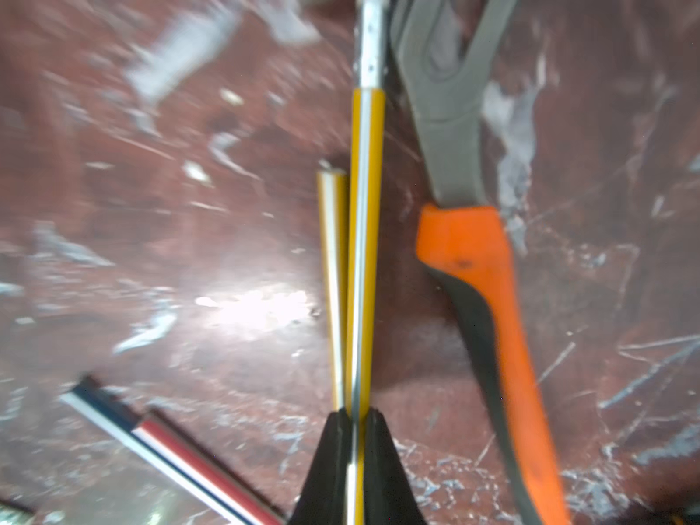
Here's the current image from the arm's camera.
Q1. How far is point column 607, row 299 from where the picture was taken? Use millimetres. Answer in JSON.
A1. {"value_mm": 85}

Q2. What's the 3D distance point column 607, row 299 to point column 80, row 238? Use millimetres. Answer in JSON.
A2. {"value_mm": 163}

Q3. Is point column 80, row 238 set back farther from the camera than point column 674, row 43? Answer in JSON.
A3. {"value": true}

